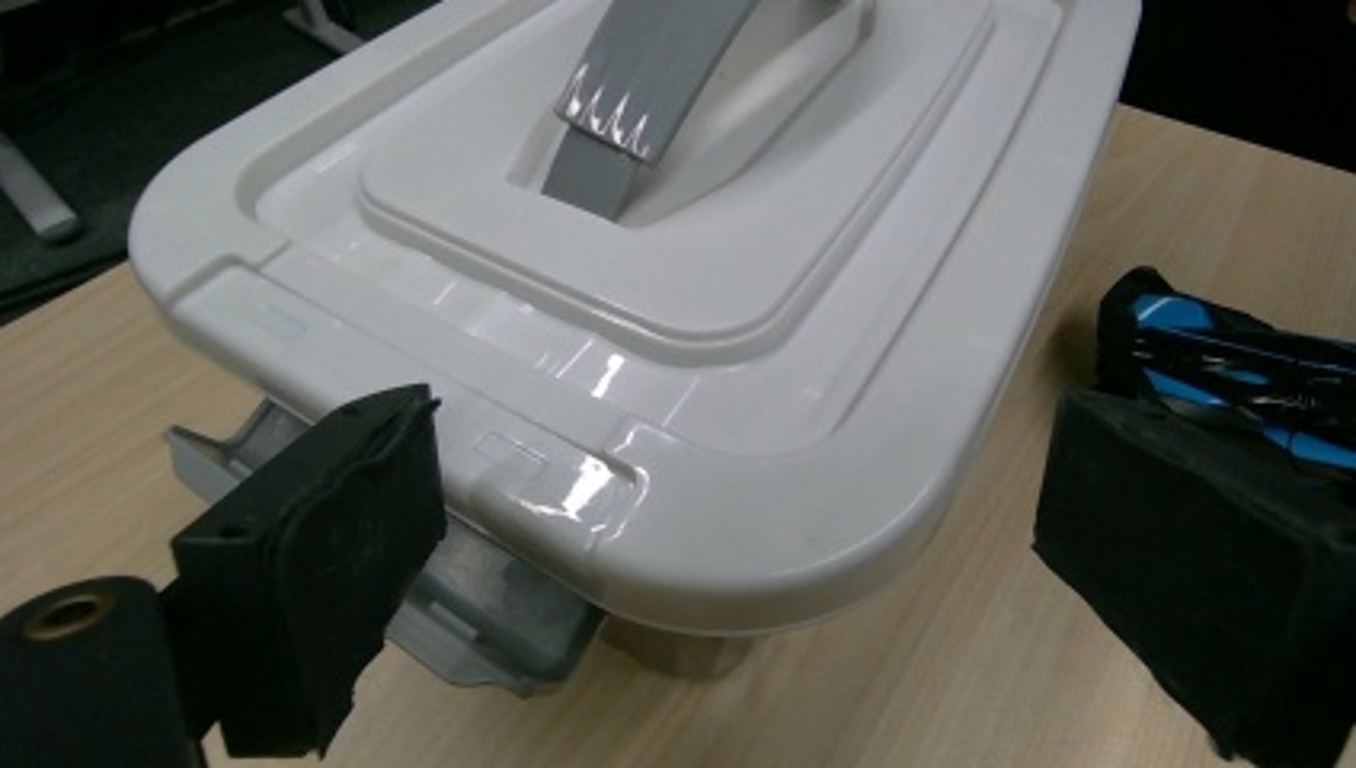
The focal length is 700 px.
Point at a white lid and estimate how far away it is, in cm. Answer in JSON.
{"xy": [714, 366], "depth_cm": 12.7}
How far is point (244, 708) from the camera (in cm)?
6.3
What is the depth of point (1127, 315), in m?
0.256
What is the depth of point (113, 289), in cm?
32.0
